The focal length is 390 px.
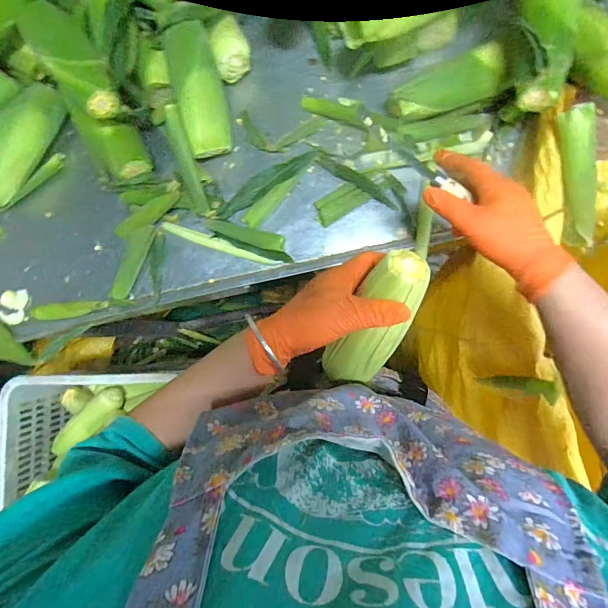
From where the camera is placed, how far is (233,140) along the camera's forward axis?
25.12 inches

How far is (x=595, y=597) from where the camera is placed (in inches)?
6.87

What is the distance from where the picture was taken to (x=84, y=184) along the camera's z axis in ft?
2.087

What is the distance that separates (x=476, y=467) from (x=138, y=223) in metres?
0.554

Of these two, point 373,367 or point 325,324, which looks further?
point 373,367

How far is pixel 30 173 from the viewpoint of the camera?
0.633 meters

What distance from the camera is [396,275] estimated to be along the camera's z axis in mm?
335

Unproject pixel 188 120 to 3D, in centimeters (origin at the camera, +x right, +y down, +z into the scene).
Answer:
(-16.3, -26.0, 55.9)

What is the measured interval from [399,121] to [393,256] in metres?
0.306

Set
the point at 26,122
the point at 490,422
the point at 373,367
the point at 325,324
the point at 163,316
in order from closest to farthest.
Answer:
the point at 325,324 < the point at 373,367 < the point at 26,122 < the point at 490,422 < the point at 163,316

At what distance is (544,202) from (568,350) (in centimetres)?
24.0

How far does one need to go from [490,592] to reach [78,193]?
0.711 m

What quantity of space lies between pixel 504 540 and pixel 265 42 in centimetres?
69.7

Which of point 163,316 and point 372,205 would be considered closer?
point 372,205

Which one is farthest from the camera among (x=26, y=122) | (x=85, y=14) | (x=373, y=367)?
(x=26, y=122)

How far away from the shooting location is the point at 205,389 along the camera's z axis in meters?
0.364

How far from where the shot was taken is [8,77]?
64.8cm

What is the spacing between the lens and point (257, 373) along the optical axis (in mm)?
364

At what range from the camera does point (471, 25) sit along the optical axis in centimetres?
56.9

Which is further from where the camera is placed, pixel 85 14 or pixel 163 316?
pixel 163 316

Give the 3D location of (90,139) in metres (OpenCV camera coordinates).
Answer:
(-0.324, -0.250, 0.598)

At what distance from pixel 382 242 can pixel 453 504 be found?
1.427ft

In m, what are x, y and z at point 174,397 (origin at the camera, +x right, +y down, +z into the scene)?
(-0.122, 0.087, 0.369)
